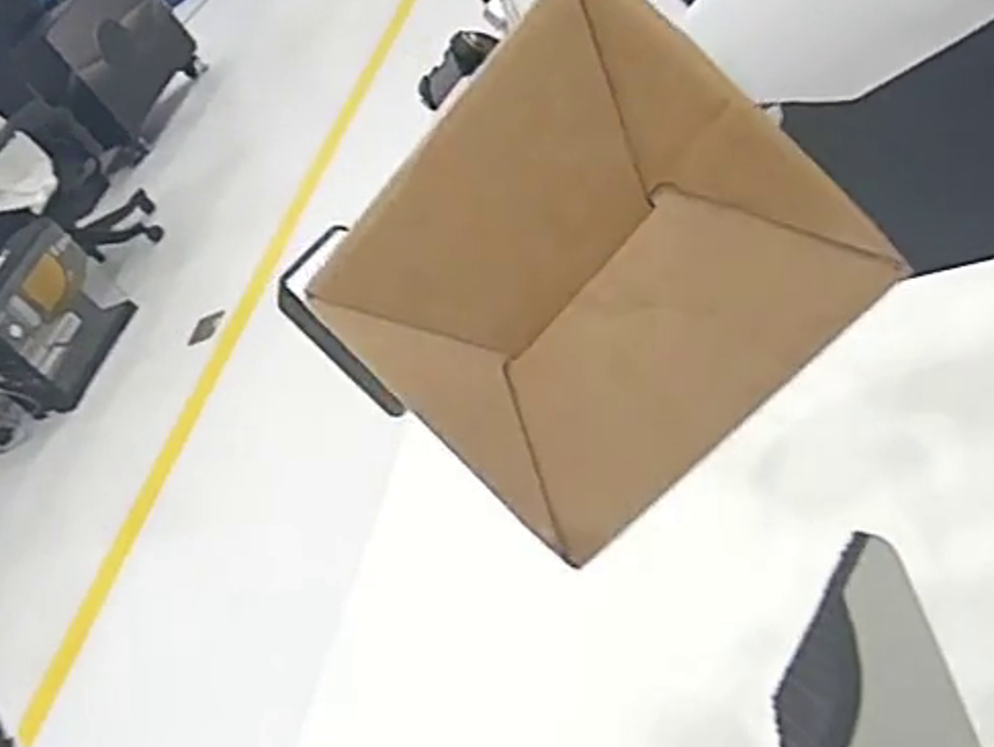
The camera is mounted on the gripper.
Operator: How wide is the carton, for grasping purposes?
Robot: Around 8.2 centimeters across.
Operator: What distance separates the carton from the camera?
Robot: The carton sits about 19.5 centimeters away.
